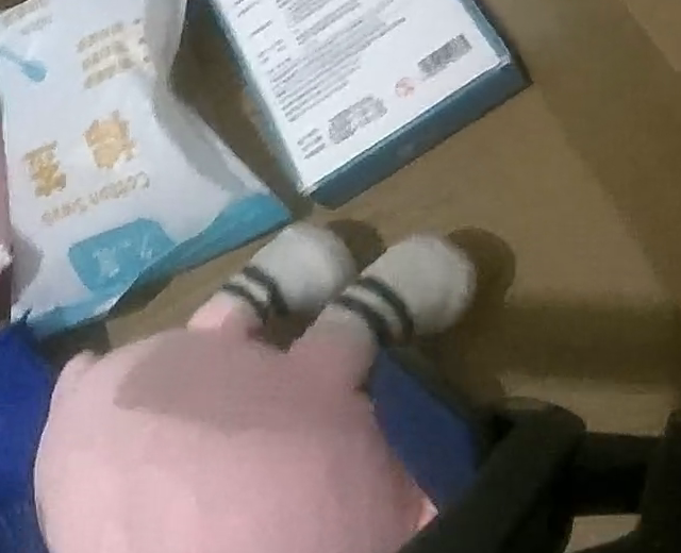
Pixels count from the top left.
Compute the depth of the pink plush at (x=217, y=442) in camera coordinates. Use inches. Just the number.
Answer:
6.5
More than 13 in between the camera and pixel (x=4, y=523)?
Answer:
no
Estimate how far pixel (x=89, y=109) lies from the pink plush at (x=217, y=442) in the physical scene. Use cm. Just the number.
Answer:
13.2
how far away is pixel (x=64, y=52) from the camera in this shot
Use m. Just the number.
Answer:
0.250
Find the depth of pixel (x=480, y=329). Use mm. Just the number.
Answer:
220
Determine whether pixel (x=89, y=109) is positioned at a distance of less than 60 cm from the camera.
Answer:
yes
